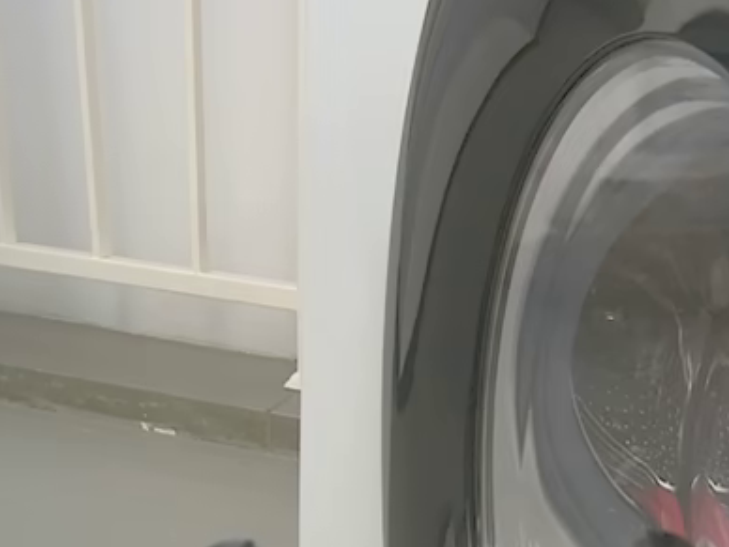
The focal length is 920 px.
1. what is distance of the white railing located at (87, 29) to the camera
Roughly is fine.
About 5ft.
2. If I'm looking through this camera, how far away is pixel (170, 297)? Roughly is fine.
About 6ft.
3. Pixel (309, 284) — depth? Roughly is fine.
About 2ft.
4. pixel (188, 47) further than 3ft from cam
Yep.
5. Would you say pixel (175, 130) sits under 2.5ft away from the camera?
Nope.
